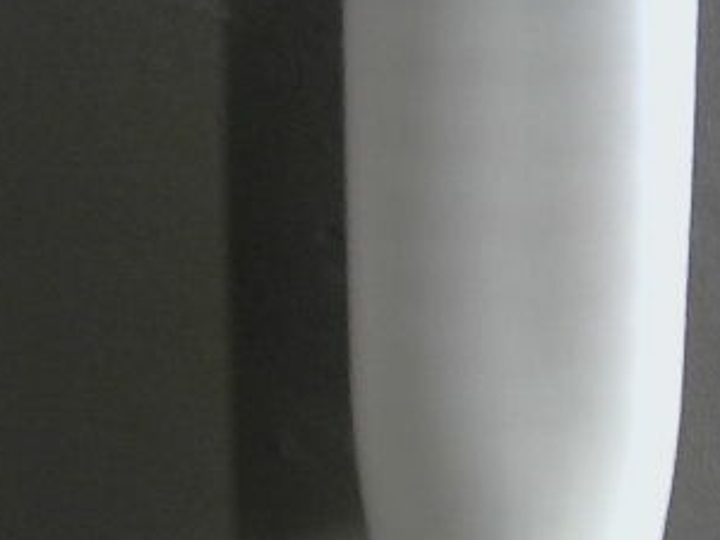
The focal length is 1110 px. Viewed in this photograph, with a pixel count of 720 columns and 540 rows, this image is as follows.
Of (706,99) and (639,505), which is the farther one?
(706,99)

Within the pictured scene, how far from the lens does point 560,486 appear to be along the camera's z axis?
0.377 ft

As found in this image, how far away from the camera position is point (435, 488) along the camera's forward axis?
0.385 ft

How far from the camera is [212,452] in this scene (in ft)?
0.62

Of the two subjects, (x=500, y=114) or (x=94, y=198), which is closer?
(x=500, y=114)

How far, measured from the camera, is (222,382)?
0.623 ft

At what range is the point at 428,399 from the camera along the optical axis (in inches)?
4.66

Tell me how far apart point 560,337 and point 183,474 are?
0.10 metres

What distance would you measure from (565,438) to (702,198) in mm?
87

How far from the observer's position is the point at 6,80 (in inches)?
7.35

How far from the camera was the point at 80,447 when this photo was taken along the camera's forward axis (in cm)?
19.0

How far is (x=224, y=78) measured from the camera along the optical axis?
187mm

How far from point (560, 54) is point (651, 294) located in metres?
0.03

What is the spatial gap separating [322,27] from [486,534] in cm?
10.1

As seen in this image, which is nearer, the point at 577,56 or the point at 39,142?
the point at 577,56

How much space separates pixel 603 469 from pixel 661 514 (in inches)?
0.51

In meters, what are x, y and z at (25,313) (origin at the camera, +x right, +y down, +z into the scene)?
(-0.056, 0.007, 0.189)

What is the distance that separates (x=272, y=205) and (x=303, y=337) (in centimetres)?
2.3

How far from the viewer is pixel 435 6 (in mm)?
121

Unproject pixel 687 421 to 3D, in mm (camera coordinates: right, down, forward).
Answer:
(57, 26, 191)

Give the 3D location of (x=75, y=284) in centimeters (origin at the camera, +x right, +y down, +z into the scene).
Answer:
(-4.8, 0.3, 18.9)
